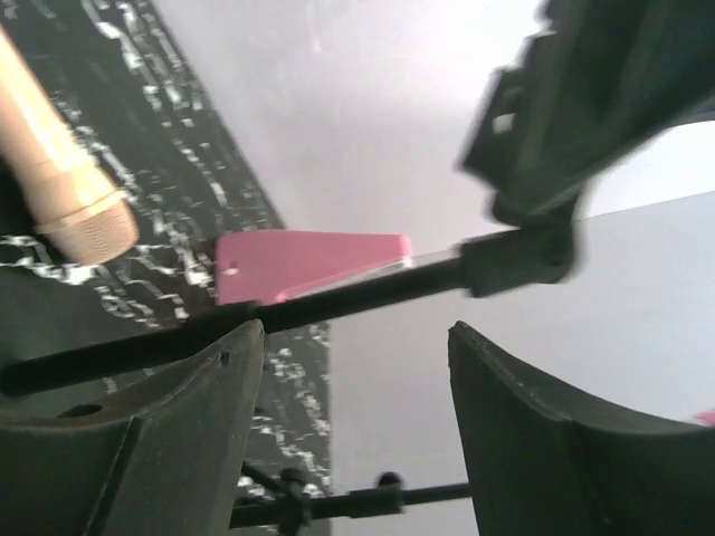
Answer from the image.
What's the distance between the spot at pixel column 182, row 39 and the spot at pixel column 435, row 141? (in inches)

14.4 inches

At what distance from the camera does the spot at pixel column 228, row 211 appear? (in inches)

20.3 inches

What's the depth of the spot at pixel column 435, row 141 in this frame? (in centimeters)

66.6 centimeters

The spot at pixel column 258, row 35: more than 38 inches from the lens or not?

no

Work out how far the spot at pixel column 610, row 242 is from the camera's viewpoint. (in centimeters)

79.5 centimeters

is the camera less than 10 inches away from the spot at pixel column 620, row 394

no

